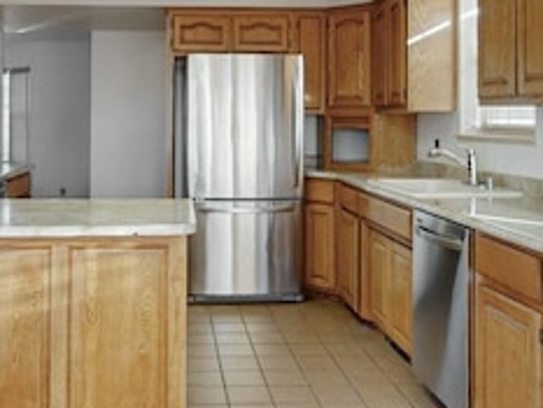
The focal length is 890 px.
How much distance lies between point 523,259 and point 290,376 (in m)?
1.89

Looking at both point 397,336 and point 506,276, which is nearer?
point 506,276

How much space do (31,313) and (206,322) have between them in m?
2.42

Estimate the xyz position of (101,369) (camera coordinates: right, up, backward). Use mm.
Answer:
(-602, -585, -3331)

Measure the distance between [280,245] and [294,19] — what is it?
1.63 m

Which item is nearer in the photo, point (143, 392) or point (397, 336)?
point (143, 392)

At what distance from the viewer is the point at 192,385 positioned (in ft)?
14.1

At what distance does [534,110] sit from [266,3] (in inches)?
108

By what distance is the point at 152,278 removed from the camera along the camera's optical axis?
10.8 ft

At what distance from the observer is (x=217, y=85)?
621 centimetres

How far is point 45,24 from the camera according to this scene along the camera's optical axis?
762cm

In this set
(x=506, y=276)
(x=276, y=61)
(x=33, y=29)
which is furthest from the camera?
(x=33, y=29)

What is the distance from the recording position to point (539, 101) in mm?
3335

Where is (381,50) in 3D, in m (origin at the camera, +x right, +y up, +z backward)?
(0.74, 1.04, -5.90)

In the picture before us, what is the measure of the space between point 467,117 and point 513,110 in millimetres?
601

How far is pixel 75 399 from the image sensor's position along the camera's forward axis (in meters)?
3.34

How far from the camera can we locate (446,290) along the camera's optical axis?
3618 mm

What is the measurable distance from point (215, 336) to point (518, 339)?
268 cm

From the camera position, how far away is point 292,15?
6365 mm

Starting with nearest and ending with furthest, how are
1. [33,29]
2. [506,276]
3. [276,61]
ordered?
[506,276]
[276,61]
[33,29]

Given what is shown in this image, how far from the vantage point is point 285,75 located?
6194 mm

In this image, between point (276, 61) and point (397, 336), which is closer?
point (397, 336)

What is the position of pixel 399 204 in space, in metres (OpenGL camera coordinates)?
(0.64, 0.00, -4.43)
